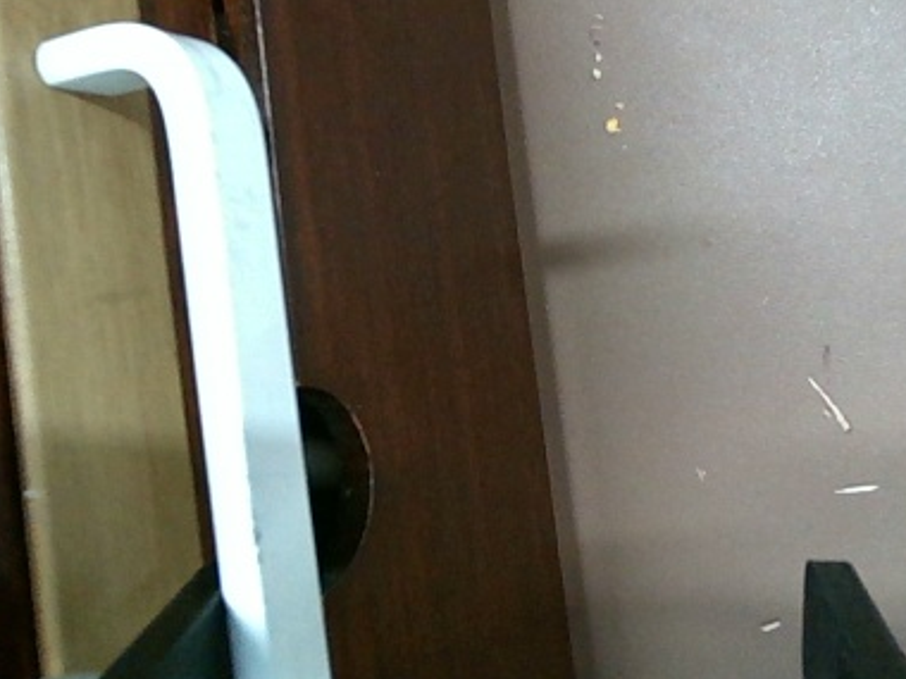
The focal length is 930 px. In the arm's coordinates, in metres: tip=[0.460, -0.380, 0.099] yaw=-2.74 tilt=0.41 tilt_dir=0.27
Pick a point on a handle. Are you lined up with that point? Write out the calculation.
Handle: at (239, 344)
Going straight down, the gripper lands at: (708, 436)
Gap right in the image ≈ -0.021 m
Gap up in the image ≈ 0.049 m
Image right, in the arm's axes = (cos(yaw), sin(yaw)) = (cos(-2.74), sin(-2.74)) = (-0.920, -0.391)
Image up, in the arm's axes = (-sin(yaw), cos(yaw)) = (0.391, -0.920)
Move = gap right × image right + gap up × image up = -0.021 × (-0.920, -0.391) + 0.049 × (0.391, -0.920) = (0.038, -0.037) m
New position = tip + move = (0.460, -0.380) + (0.038, -0.037) = (0.498, -0.417) m
Distance to move = √(0.038² + (-0.037)²) = 0.053 m
Lined up (within 0.02 m)? 0.053 ≥ 0.02, so no
